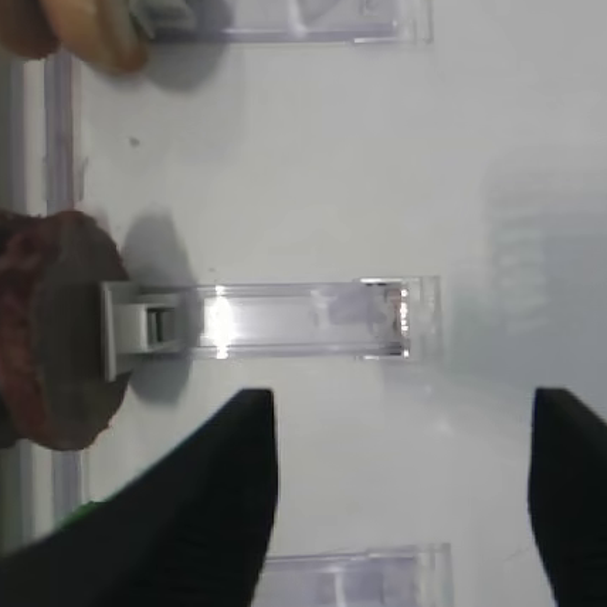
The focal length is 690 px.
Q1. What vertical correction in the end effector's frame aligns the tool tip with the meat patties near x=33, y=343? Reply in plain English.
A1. Move 0.032 metres down.

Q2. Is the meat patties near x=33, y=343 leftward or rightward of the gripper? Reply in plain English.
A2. Left, I think.

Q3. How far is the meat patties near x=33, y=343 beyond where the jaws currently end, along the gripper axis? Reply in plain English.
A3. Estimated 0.103 metres.

